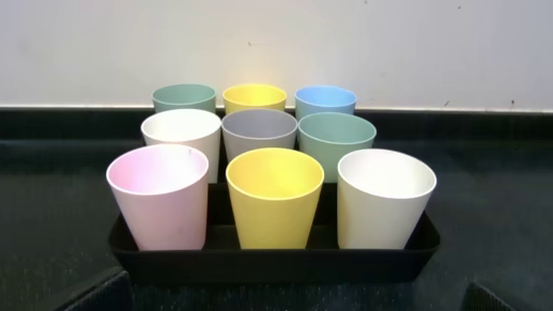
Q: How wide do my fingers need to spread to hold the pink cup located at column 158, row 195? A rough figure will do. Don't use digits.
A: sixty-eight millimetres
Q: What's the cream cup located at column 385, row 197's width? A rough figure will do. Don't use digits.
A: seventy millimetres
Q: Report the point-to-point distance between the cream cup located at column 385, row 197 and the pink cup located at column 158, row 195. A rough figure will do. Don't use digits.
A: one hundred sixty-four millimetres
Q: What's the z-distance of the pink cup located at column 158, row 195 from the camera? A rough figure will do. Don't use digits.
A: two hundred forty-four millimetres
